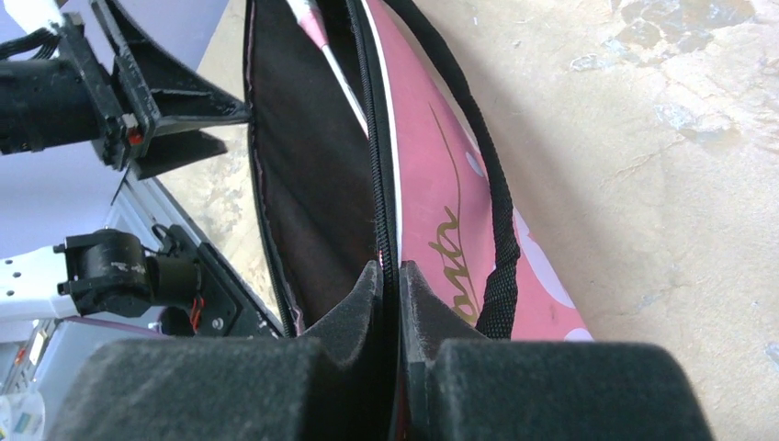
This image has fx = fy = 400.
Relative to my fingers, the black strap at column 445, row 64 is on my right.
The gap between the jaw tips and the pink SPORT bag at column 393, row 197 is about 27 millimetres.
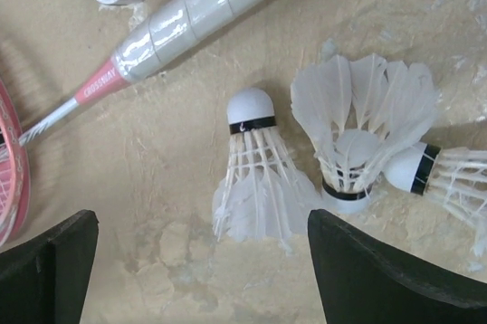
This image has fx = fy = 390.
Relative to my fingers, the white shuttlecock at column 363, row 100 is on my right.
